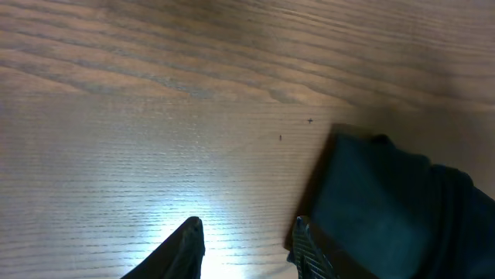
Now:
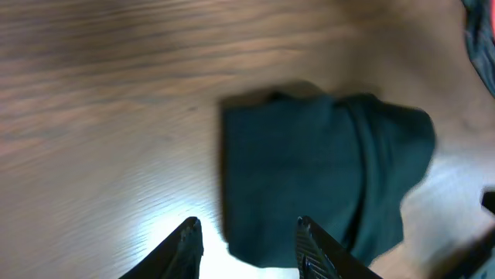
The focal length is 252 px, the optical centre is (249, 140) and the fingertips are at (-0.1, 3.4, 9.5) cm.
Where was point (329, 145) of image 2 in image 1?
[418, 202]
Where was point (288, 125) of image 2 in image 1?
[391, 171]
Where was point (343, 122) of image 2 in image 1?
[436, 187]
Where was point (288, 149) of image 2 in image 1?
[383, 191]
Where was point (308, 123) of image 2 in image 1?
[408, 176]
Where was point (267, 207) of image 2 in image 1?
[349, 236]
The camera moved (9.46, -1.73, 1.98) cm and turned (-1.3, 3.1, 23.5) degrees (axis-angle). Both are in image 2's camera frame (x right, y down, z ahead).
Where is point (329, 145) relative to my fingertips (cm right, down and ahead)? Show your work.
In image 1: (418, 202)
Lens distortion: small
Corrected for the turn = (418, 202) rotated by (1.3, -3.1, -23.5) degrees = (408, 127)
Parallax in x = 408 - 329 = 79 px
Pixels from centre = 408 - 249 = 159 px
Depth = (focal length · move right - pixels from centre · move ahead) / parallax = (252 · 9.46 - 159 · 1.98) / 79 = (2383.92 - 314.82) / 79 = 2069.1 / 79 = 26.2 cm
Right of the camera = (x - centre x) · depth / focal length = (329 - 249) · 26.2 / 252 = 8.3 cm
Down from the camera = (y - centre y) · depth / focal length = (145 - 140) · 26.2 / 252 = 0.5 cm
From the fingertips = (right, down, depth) - fingertips = (8.3, 0.5, 26.2) - (-0.1, 3.4, 9.5) = (8.4, -2.9, 16.7) cm
Between the fingers? no
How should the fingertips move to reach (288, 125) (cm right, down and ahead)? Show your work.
In image 1: (391, 171)
Lens distortion: small
Corrected for the turn = (391, 171) rotated by (1.3, -3.1, -23.5) degrees = (373, 110)
Parallax in x = 373 - 288 = 85 px
Pixels from centre = 373 - 249 = 124 px
Depth = (focal length · move right - pixels from centre · move ahead) / parallax = (252 · 9.46 - 124 · 1.98) / 85 = (2383.92 - 245.52) / 85 = 2138.4 / 85 = 25.2 cm
Right of the camera = (x - centre x) · depth / focal length = (288 - 249) · 25.2 / 252 = 3.9 cm
Down from the camera = (y - centre y) · depth / focal length = (125 - 140) · 25.2 / 252 = -1.5 cm
From the fingertips = (right, down, depth) - fingertips = (3.9, -1.5, 25.2) - (-0.1, 3.4, 9.5) = (4.0, -4.9, 15.7) cm
Between the fingers? no
